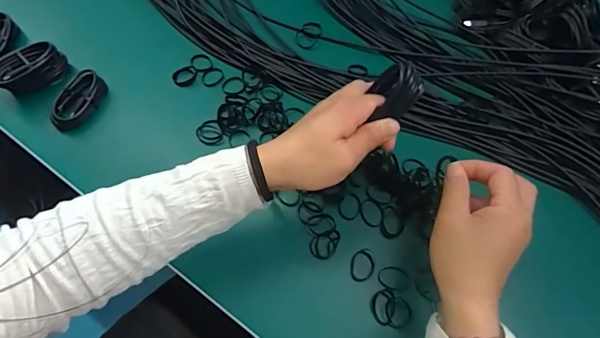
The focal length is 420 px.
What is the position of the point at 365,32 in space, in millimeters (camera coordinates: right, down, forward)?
(80, -168, 513)

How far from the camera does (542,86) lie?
0.449 metres

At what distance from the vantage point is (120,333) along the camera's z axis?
0.529 meters

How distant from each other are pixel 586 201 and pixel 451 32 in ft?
0.797

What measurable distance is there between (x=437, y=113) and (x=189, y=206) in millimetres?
288

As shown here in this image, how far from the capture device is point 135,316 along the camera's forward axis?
1.792 feet

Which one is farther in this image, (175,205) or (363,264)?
(363,264)

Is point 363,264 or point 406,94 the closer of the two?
point 406,94

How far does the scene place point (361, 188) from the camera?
1.432ft

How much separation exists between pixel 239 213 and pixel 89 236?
0.111 metres

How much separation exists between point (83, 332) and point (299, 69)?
0.432 metres

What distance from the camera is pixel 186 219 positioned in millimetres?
315

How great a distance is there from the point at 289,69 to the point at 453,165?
9.28 inches

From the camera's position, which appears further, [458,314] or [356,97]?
[356,97]

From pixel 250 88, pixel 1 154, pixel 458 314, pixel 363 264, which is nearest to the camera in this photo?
pixel 458 314

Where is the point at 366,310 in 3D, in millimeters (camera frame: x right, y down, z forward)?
(61, 131, 385)

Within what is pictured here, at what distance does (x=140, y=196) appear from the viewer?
31.4 cm

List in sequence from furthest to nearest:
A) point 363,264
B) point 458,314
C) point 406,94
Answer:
point 363,264 > point 406,94 > point 458,314

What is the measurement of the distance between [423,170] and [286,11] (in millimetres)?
356

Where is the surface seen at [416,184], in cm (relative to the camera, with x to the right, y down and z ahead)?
(12.2, 1.6, 43.4)

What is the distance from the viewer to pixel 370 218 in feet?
1.390

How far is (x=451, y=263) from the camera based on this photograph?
0.973ft

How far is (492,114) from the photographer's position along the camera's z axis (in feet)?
1.487
